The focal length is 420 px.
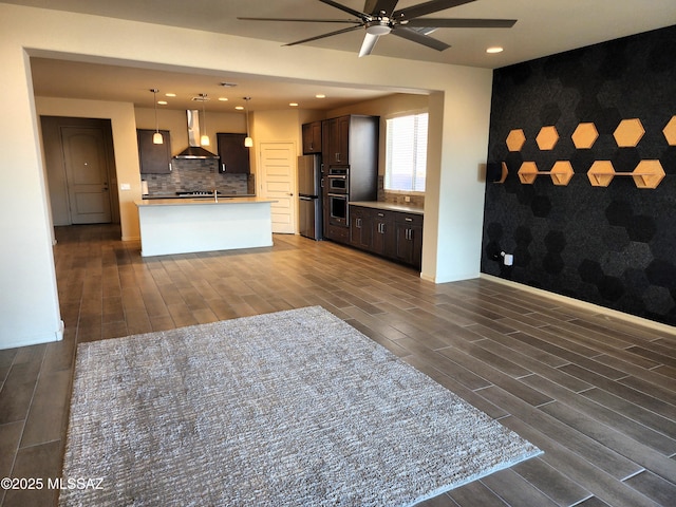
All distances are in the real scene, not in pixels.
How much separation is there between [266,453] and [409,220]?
4.46 m

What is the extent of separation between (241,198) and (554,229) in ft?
18.0

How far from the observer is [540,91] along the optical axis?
15.0 feet

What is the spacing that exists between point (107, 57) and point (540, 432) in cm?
409

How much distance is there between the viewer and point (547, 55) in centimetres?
443

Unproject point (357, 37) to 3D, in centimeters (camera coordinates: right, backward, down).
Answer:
(18, -378, -195)

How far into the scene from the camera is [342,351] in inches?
129

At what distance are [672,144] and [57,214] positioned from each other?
11.7 m

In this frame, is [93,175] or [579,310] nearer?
[579,310]

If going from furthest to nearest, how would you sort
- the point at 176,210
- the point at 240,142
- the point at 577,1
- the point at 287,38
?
1. the point at 240,142
2. the point at 176,210
3. the point at 287,38
4. the point at 577,1

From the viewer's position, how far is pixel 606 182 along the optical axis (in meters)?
4.00

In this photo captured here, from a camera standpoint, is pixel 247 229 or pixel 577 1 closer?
pixel 577 1

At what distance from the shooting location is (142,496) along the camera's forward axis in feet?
5.96

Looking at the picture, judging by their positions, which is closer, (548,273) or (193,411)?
(193,411)

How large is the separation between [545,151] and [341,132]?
3.90 meters

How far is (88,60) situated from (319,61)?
205 cm

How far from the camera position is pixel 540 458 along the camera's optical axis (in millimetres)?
2096

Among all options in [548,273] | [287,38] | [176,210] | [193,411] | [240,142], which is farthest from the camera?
[240,142]

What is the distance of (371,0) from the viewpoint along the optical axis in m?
2.38

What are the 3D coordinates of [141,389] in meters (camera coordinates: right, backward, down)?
(-1.27, -2.70, 0.87)

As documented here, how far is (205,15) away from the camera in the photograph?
330 centimetres

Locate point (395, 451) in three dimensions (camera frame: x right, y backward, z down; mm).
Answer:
(290, -2111, 997)

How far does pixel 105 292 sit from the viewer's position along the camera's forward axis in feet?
15.8
